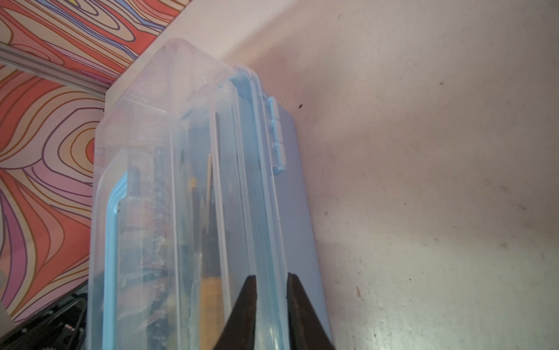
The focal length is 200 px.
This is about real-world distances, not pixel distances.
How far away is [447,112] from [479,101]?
0.02 meters

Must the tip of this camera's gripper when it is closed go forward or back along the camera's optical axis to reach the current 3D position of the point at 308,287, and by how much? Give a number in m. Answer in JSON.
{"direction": "forward", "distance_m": 0.058}

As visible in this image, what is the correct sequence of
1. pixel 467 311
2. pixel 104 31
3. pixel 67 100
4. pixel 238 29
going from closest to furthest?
pixel 467 311 → pixel 238 29 → pixel 104 31 → pixel 67 100

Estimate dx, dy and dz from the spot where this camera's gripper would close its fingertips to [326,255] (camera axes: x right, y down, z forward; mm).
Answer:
(52, 16, 78)

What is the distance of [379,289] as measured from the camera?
0.15 m

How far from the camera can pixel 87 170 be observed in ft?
1.98

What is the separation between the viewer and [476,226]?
12.1 centimetres

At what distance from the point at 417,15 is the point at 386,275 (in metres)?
0.18

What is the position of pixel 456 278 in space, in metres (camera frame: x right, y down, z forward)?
(0.119, 0.061, 0.124)

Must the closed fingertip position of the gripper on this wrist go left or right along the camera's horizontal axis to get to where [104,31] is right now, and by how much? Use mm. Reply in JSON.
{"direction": "left", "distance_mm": 376}

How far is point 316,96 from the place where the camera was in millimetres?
191

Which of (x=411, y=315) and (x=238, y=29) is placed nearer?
(x=411, y=315)

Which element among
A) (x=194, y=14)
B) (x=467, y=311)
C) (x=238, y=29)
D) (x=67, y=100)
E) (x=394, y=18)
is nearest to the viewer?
(x=467, y=311)

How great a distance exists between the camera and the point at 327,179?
0.583ft

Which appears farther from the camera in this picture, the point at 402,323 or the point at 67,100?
the point at 67,100

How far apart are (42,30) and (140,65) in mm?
224

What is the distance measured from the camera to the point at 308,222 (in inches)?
6.94

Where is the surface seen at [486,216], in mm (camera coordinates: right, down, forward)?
(133, 24, 119)

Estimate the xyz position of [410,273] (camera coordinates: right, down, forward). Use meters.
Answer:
(0.100, 0.065, 0.137)

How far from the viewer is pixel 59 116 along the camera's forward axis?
0.57m

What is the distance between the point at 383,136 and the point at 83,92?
841 mm

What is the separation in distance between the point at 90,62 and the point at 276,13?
60.2cm

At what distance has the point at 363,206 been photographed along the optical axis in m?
0.16

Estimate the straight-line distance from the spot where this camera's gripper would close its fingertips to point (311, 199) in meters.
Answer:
0.10

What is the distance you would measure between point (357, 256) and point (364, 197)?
45 millimetres

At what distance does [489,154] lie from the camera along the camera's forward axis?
12.1cm

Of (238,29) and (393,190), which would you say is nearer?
(393,190)
